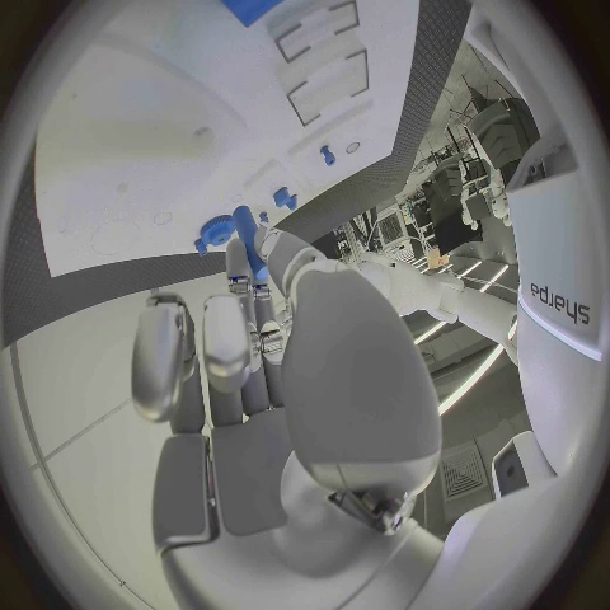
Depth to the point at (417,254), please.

The depth is 257.6 centimeters.

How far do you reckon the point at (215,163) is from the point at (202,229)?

About 11.9 centimeters.

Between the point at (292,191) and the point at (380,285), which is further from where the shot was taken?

The point at (380,285) is the more distant one.

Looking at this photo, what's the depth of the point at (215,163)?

Around 14.2 centimeters.

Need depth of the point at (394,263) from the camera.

Looks like 35.5 centimeters.

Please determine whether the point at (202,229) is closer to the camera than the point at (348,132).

no

